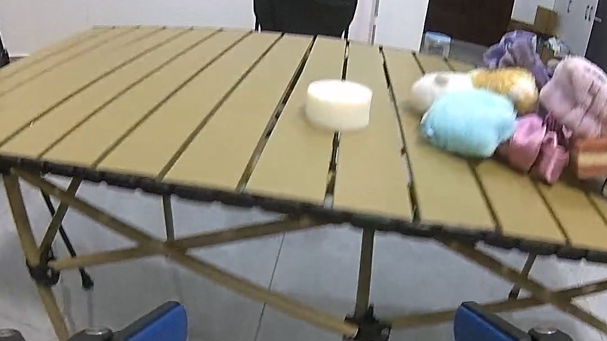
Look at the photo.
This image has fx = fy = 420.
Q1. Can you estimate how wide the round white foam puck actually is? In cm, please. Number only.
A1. 5.8

